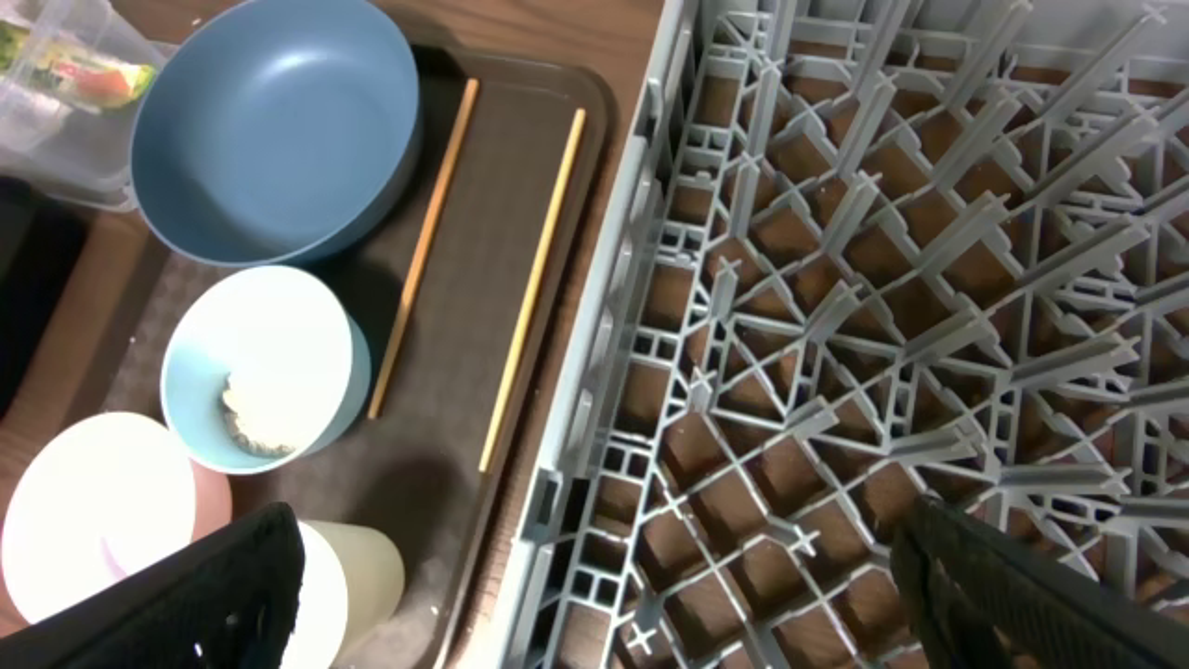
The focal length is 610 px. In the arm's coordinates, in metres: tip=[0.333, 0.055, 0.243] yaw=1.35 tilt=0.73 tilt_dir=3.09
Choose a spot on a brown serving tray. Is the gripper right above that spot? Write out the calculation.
Brown serving tray: at (394, 480)
Spot straight below the gripper: (659, 524)
Gap right in the image: about -0.156 m
Gap up in the image: about 0.023 m
Image right, in the arm's axes = (cos(yaw), sin(yaw)) = (cos(1.35), sin(1.35)) = (0.219, 0.976)
Image up, in the arm's axes = (-sin(yaw), cos(yaw)) = (-0.976, 0.219)
Move = gap right * image right + gap up * image up = -0.156 * (0.219, 0.976) + 0.023 * (-0.976, 0.219) = (-0.057, -0.147) m
Target = tip + move = (0.333, 0.055) + (-0.057, -0.147) = (0.276, -0.092) m
Length of the move = sqrt((-0.057)^2 + (-0.147)^2) = 0.158 m
Lined up (within 0.02 m)? 0.158 >= 0.02, so no
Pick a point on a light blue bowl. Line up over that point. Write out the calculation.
Light blue bowl: at (266, 324)
Spot straight below the gripper: (659, 524)
Gap right in the image: about -0.239 m
Gap up in the image: about 0.116 m
Image right, in the arm's axes = (cos(yaw), sin(yaw)) = (cos(1.35), sin(1.35)) = (0.219, 0.976)
Image up, in the arm's axes = (-sin(yaw), cos(yaw)) = (-0.976, 0.219)
Move = gap right * image right + gap up * image up = -0.239 * (0.219, 0.976) + 0.116 * (-0.976, 0.219) = (-0.166, -0.208) m
Target = tip + move = (0.333, 0.055) + (-0.166, -0.208) = (0.167, -0.153) m
Length of the move = sqrt((-0.166)^2 + (-0.208)^2) = 0.266 m
Already lined up (within 0.02 m)? 0.266 >= 0.02, so no
